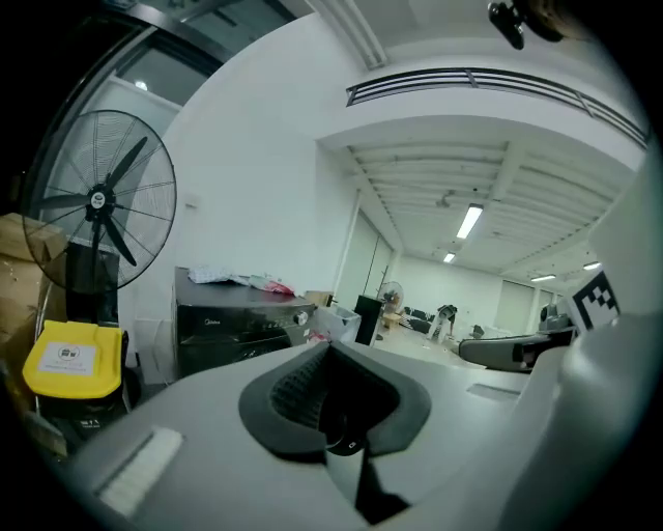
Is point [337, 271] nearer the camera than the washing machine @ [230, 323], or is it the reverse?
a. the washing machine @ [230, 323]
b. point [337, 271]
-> a.
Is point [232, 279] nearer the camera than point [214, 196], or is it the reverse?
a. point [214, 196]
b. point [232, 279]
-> b.
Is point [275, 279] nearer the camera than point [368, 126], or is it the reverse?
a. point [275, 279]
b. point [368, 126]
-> a.
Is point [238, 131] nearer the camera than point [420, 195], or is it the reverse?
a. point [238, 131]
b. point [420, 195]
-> a.
